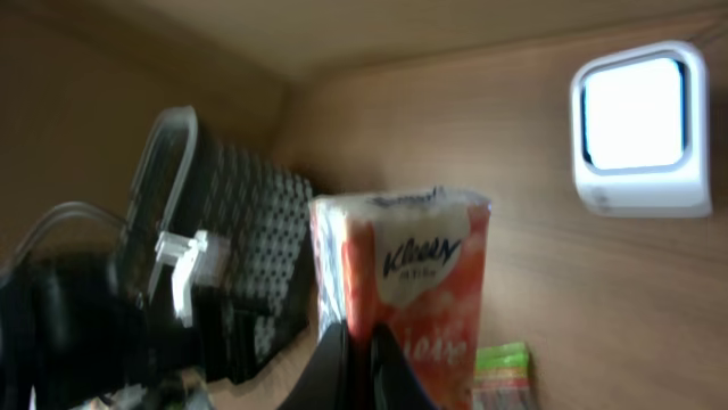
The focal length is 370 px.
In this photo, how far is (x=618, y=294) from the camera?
337 mm

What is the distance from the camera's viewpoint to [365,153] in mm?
654

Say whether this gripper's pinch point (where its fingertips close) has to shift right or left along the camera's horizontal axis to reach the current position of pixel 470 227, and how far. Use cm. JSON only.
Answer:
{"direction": "right", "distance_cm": 3.0}

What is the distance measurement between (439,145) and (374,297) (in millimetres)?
472

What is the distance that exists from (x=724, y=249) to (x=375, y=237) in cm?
35.6

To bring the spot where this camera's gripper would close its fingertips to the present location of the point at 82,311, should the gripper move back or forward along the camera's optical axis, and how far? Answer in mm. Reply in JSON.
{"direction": "forward", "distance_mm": 172}

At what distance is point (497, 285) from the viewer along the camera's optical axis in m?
0.422

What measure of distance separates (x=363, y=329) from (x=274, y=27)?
2.301ft

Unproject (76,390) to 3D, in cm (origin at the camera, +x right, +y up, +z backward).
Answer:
(-20.8, -13.6, -26.8)

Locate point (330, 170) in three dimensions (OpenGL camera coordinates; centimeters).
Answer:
(-5.8, 6.6, -71.7)

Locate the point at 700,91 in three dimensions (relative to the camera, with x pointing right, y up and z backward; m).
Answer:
(0.248, 0.082, -0.267)

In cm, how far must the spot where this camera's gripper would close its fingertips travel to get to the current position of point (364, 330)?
0.9

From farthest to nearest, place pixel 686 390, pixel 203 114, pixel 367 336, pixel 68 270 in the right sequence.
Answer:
1. pixel 203 114
2. pixel 686 390
3. pixel 68 270
4. pixel 367 336

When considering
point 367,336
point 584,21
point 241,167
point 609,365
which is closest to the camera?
point 367,336

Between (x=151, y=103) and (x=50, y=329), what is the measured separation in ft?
2.112

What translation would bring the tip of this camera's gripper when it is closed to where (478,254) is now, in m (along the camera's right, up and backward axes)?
(0.033, 0.021, -0.009)

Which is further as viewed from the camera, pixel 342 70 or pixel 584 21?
pixel 342 70

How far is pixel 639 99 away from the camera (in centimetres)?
29.4

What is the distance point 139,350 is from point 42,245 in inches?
23.14

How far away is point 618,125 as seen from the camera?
0.305 m

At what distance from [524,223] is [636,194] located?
12.2 centimetres

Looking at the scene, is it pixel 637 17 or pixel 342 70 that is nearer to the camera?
pixel 637 17

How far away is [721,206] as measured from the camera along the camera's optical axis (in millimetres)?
301

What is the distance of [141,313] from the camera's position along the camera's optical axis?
31.3cm

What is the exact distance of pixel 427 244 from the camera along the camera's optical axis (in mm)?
95

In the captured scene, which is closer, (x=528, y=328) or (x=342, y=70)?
(x=528, y=328)

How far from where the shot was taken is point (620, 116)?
11.96 inches
